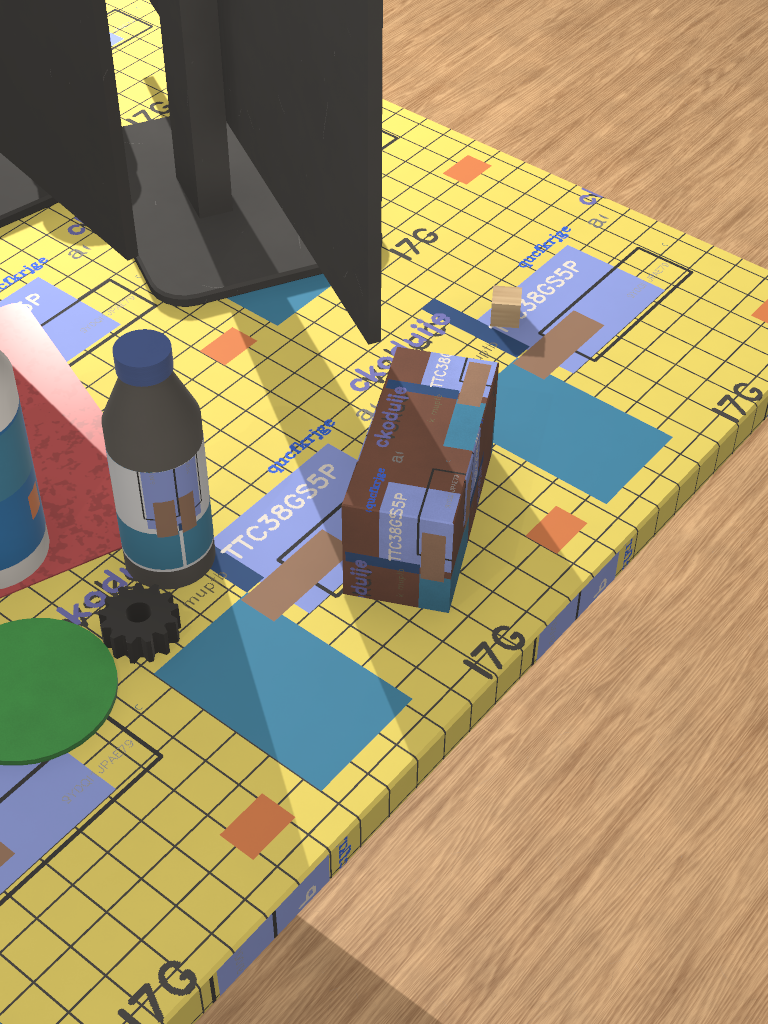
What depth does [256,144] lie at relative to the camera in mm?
1044

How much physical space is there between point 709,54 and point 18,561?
80.67 inches

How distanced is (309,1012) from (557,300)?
737 millimetres

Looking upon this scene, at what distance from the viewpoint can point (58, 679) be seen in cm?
86.1

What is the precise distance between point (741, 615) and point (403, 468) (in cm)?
101.8

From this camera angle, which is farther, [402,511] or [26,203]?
[26,203]

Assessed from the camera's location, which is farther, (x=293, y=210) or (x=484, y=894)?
(x=484, y=894)

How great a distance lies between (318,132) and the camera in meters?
0.912

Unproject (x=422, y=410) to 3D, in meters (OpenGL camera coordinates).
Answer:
(0.022, 0.058, -0.908)

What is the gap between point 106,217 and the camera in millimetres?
965

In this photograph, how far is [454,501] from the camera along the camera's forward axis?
85.8 centimetres

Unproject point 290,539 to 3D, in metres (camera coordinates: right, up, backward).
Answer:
(-0.055, -0.016, -0.939)

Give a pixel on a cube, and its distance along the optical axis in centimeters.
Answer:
(506, 306), 106.2 centimeters

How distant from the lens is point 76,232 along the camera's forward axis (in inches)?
45.08

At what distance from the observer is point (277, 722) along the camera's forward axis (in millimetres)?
847

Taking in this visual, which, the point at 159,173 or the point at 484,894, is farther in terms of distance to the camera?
the point at 484,894

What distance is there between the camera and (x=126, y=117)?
1249mm

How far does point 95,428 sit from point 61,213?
0.771ft

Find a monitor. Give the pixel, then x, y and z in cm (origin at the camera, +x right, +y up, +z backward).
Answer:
[293, 135], at (-5.4, 22.6, -96.0)
